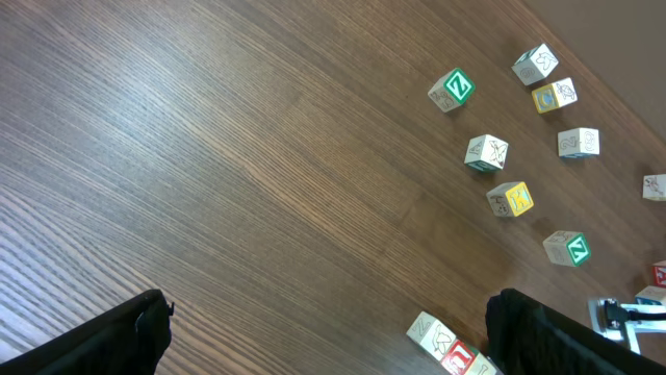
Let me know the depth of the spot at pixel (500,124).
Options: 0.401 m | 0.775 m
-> 0.401 m
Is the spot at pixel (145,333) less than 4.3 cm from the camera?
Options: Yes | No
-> No
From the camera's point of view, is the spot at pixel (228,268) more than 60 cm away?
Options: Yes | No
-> No
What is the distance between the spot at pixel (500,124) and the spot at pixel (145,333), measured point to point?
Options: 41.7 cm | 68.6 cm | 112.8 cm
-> 41.7 cm
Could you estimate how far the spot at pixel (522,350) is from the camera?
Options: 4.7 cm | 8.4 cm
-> 8.4 cm
